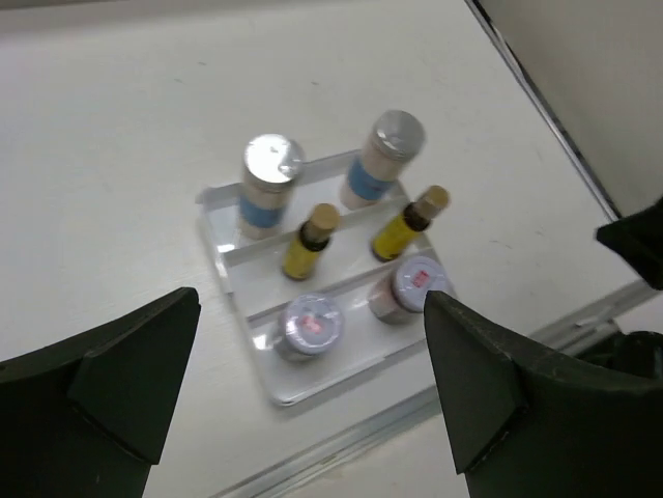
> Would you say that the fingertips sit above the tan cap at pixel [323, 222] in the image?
No.
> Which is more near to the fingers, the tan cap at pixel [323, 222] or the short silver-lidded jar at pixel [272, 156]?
Should be the tan cap.
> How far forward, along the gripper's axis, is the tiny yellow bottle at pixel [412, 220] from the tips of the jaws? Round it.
Looks like 0.23 m.
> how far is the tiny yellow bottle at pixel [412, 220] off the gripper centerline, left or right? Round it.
Approximately 0.10 m to the right.
